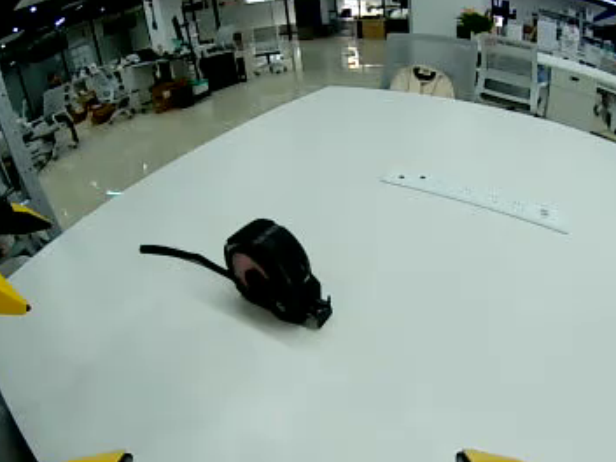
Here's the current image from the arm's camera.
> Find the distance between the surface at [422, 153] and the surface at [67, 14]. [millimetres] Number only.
6594
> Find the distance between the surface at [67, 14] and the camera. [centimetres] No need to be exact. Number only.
438
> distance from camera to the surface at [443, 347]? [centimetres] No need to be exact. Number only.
30
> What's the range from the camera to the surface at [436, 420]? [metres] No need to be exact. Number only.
0.25
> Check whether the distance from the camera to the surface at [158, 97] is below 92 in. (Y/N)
N.
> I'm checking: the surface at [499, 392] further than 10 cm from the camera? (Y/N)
Y.
